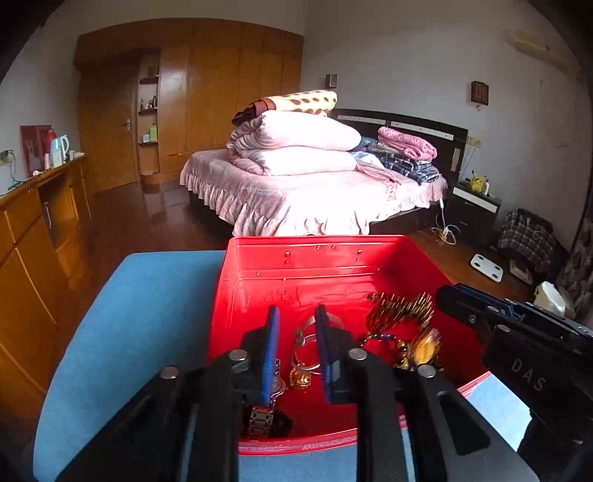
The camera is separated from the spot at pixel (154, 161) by 2.6 metres.
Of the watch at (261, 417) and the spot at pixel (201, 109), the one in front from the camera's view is the watch at (261, 417).
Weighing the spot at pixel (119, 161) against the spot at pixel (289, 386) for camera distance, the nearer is the spot at pixel (289, 386).
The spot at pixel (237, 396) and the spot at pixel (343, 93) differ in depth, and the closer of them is the spot at pixel (237, 396).
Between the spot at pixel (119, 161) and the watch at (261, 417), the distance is 3.8 metres.
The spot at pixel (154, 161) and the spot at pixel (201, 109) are 1.0 metres apart.
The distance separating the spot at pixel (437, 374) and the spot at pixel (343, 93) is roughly 3.5 metres.
